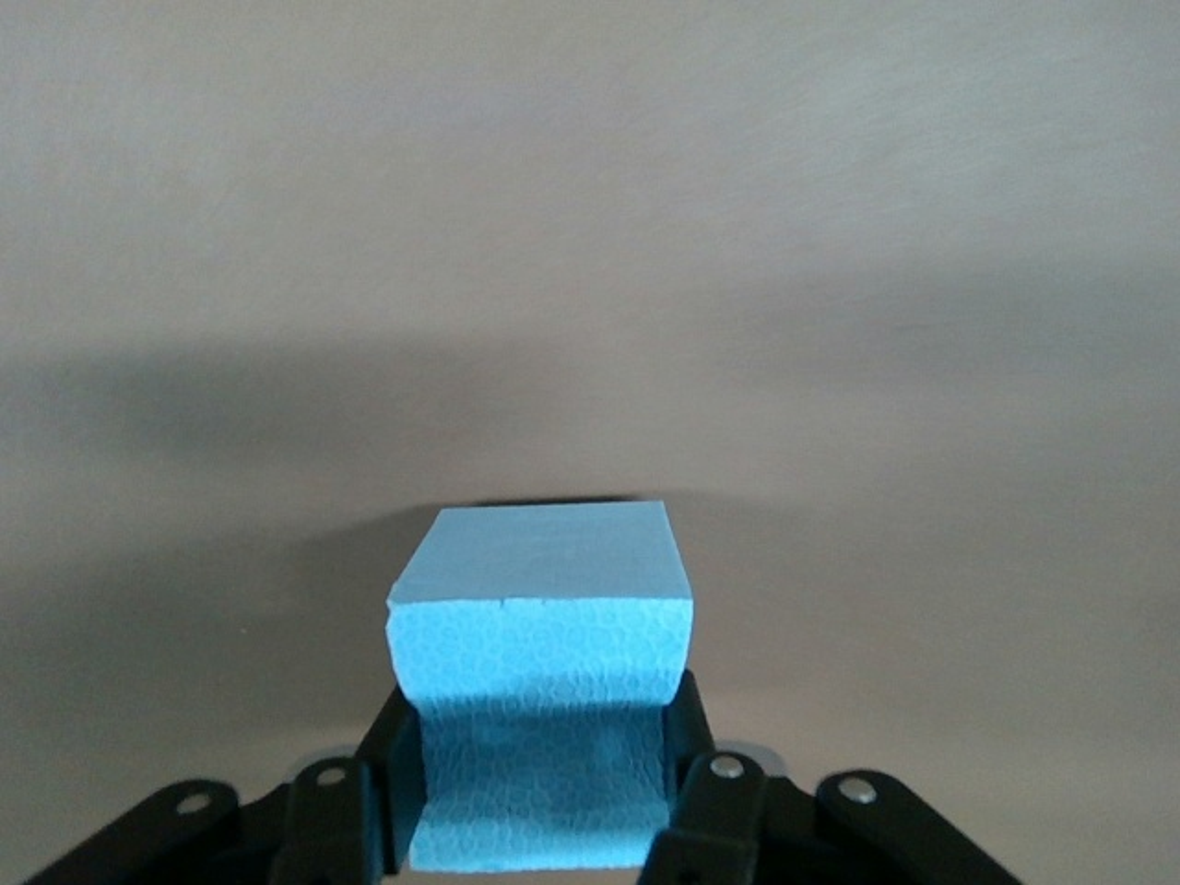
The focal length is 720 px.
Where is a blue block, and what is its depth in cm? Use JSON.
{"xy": [542, 618], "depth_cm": 13.4}
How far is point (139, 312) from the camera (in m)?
0.183
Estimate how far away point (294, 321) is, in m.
0.185
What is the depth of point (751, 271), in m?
0.186
